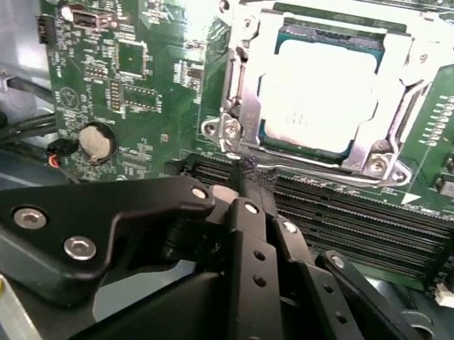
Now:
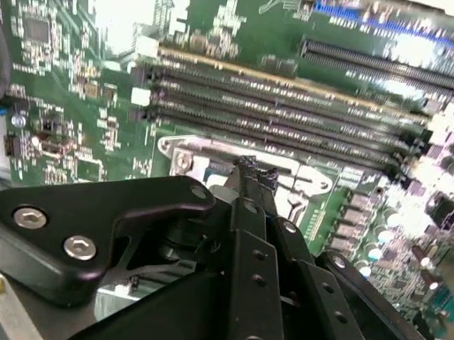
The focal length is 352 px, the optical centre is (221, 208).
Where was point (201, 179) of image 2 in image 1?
[272, 51]
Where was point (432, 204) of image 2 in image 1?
out of view
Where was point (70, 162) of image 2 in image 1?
[109, 47]
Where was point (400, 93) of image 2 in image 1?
out of view
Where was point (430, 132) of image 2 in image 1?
out of view
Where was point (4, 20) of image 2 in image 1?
out of view
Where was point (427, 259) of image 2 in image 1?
out of view
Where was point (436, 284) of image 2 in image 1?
out of view
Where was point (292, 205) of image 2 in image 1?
[406, 86]
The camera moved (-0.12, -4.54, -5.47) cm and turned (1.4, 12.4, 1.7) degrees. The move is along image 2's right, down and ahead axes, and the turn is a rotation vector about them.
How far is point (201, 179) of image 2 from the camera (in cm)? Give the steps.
In image 1: (272, 51)
Lens distortion: small
With the camera's turn undone = (272, 51) rotated by (-1.4, -12.4, -1.7) degrees = (191, 62)
Disparity in y = 62 - 179 = -117 px
Pixels from centre = 62 - 208 = -146 px
Depth = (focal length · move down - pixels from centre · move ahead) / disparity = (352 · (-4.54) - (-146) · (-5.47)) / (-117) = (-1598.08 - 798.62) / (-117) = -2396.7 / (-117) = 20.5 cm
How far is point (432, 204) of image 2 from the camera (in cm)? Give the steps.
In image 1: out of view, so can't triangulate
Depth ≈ 20.3 cm
